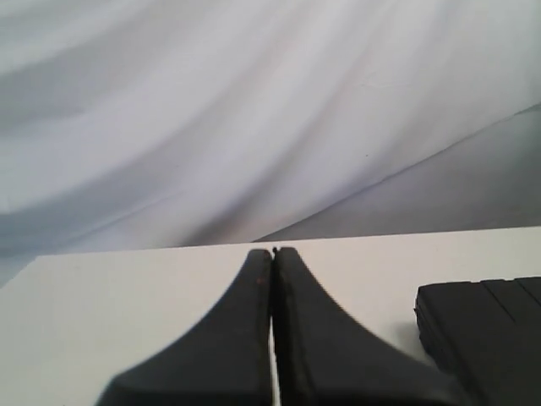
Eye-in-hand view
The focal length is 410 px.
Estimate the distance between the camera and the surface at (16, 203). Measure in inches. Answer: 38.8in.
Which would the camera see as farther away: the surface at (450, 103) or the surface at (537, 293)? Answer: The surface at (450, 103).
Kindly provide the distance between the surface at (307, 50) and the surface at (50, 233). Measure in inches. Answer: 29.6in.
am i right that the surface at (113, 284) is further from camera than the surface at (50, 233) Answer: No.
